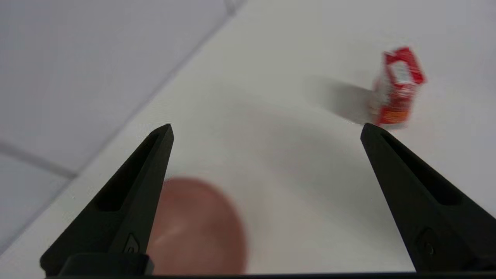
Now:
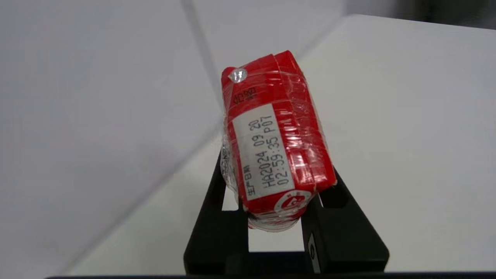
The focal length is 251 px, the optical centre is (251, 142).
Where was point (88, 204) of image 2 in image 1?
[103, 76]
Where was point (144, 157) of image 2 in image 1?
[142, 37]
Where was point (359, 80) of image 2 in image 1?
out of view
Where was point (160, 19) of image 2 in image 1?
out of view
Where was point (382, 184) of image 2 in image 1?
[343, 42]
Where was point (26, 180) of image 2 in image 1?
[52, 45]
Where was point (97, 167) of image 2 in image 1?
[105, 41]
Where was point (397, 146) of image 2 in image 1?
[357, 13]
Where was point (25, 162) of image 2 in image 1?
[48, 28]
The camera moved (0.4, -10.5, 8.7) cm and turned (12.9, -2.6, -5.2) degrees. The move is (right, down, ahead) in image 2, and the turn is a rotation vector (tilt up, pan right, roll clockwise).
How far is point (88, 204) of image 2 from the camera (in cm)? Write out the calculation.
In image 1: (103, 76)
Lens distortion: small
Without the rotation = (103, 76) rotated by (-12.9, 2.6, 5.2) degrees = (127, 123)
Shift in y = 123 − 204 = -81 px
Pixels from centre = 123 − 142 = -19 px
Depth = (focal length × move down − pixels from centre × move ahead) / shift = (251 × (-10.5) − (-19) × 8.7) / (-81) = (-2635.5 − (-165.3)) / (-81) = -2470.2 / (-81) = 30.5 cm
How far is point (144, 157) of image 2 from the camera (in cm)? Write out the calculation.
In image 1: (142, 37)
Lens distortion: small
Without the rotation = (142, 37) rotated by (-12.9, 2.6, 5.2) degrees = (169, 92)
Shift in y = 92 − 157 = -65 px
Pixels from centre = 92 − 142 = -50 px
Depth = (focal length × move down − pixels from centre × move ahead) / shift = (251 × (-10.5) − (-50) × 8.7) / (-65) = (-2635.5 − (-435)) / (-65) = -2200.5 / (-65) = 33.9 cm
